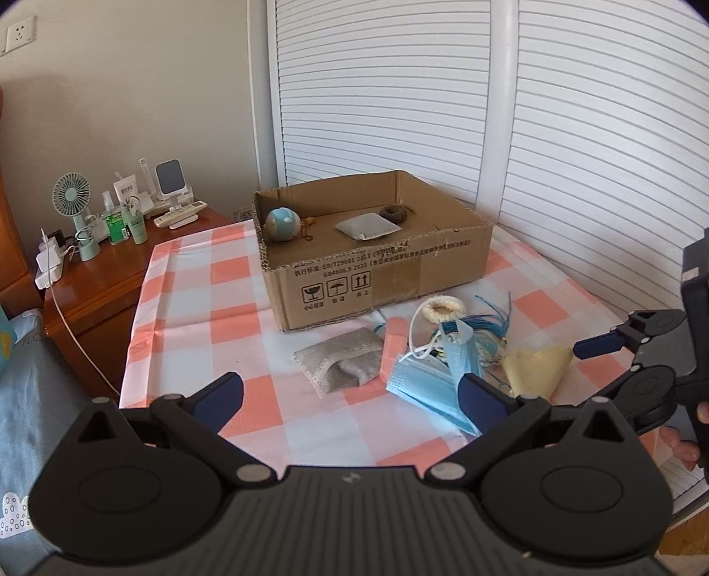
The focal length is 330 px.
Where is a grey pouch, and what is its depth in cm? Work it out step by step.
Location: (345, 360)
Edge pixels: (307, 376), (382, 348)
Size in the image = √((382 − 307)² + (376 − 348)²) = 80 px
Real size ≈ 7.0 cm
Depth = focal length × real size / size in the image = 330 × 7.0 / 80 = 28.9 cm
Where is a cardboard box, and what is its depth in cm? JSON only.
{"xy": [326, 278], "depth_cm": 30.7}
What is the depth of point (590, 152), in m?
0.374
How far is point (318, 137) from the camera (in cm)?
87.2
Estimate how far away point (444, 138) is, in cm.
60.1
